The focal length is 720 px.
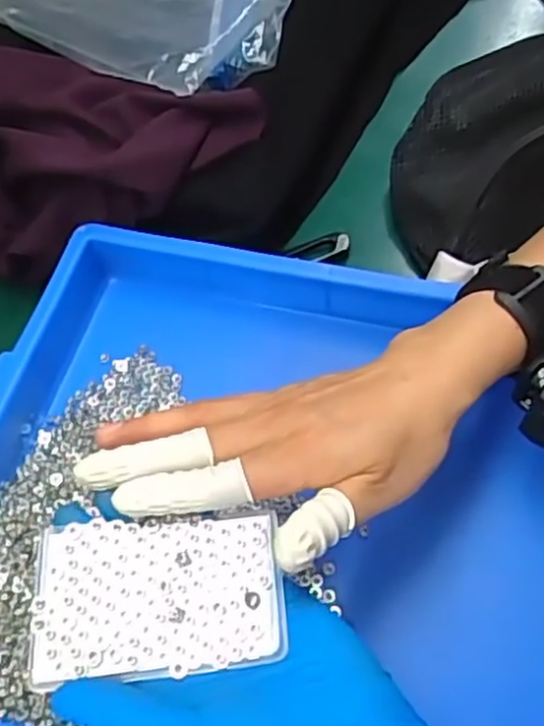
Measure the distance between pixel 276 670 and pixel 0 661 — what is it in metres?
0.172

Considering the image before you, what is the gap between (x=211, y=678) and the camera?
0.276 m

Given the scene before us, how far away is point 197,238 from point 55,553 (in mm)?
229

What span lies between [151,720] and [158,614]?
0.039 m

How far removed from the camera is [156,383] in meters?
0.459

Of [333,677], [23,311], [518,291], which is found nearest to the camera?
[333,677]

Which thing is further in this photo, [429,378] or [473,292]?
[473,292]

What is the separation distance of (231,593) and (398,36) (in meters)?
0.497

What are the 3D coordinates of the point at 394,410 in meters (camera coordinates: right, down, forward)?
(0.053, 0.020, 0.311)

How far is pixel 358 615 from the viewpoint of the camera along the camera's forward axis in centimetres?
38.7

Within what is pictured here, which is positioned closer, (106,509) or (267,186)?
(106,509)

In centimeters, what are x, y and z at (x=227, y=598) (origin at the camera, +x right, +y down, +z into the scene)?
(-1.7, 9.2, 29.3)

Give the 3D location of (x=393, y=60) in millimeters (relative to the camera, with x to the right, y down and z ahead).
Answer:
(104, -259, 592)

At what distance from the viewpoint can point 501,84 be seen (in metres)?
0.505

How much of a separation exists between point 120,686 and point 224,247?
26.3cm

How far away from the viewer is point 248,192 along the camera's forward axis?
476mm

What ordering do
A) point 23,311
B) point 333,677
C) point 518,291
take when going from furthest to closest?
point 23,311, point 518,291, point 333,677

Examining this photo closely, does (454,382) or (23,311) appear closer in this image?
(454,382)

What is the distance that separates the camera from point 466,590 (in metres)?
0.403

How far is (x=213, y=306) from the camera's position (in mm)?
486

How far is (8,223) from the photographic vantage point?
0.482 meters

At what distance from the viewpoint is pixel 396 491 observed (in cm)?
30.7
